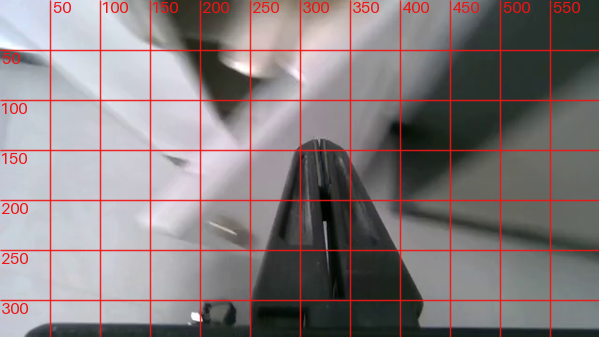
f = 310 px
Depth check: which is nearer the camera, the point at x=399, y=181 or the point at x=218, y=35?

point at x=218, y=35

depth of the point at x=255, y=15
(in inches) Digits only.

18.0

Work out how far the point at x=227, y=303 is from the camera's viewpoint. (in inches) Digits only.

37.3

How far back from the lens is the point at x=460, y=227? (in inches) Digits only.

40.4

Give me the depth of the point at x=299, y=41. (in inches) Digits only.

17.2

